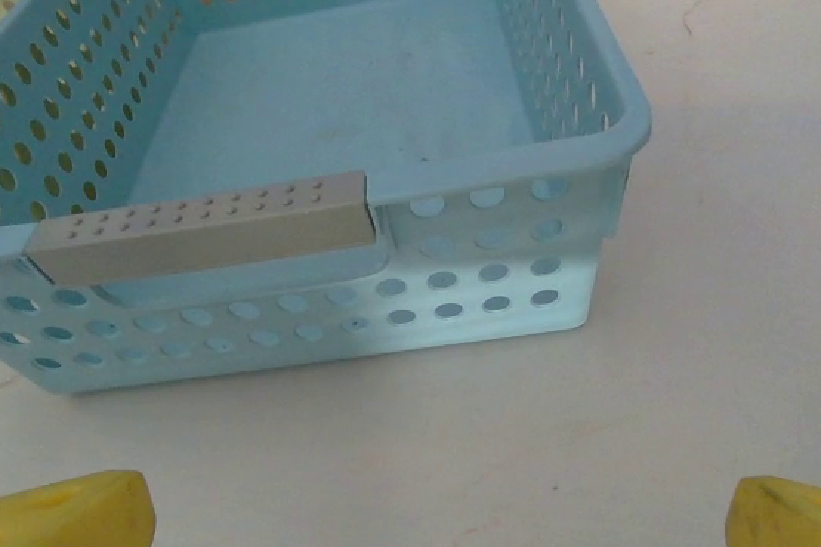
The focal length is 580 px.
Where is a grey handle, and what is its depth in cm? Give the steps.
Pixel: (312, 216)
Opposite edges: (31, 259), (366, 208)
Size in pixels = √((366 − 31)² + (259 − 208)²) = 339 px
True size ≈ 7.8 cm
Depth = focal length × true size ÷ size in pixels = 580 × 7.8 ÷ 339 = 13.3 cm
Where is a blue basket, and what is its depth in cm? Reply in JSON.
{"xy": [164, 79], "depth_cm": 32.3}
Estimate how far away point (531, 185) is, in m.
0.13
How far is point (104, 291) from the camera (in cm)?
15.4
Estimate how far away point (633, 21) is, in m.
0.31
